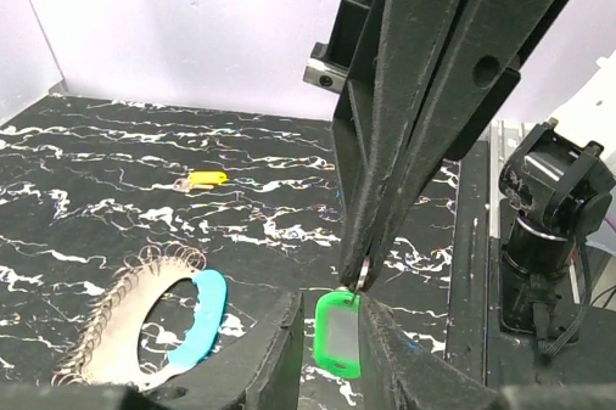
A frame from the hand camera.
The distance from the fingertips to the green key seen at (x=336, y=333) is 1.4 centimetres.
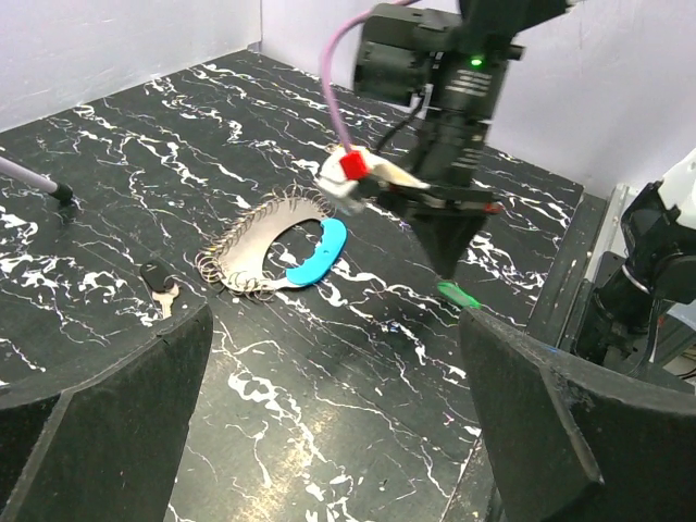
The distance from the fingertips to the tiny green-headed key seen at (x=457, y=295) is 34.4 centimetres.
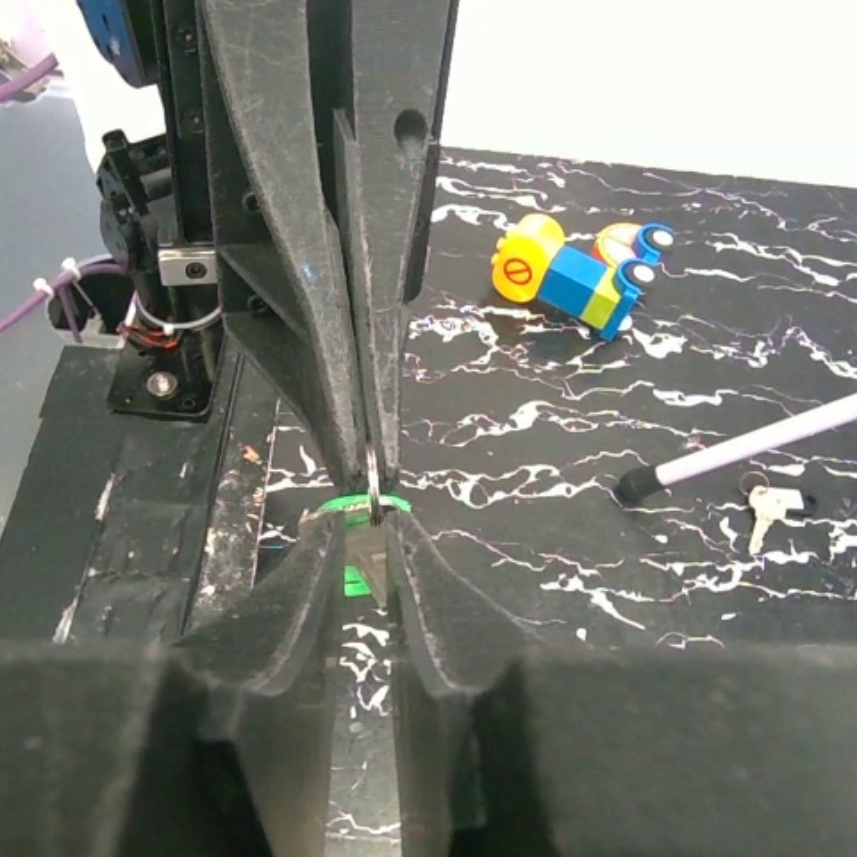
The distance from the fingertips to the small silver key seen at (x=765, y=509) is 41.5 centimetres.
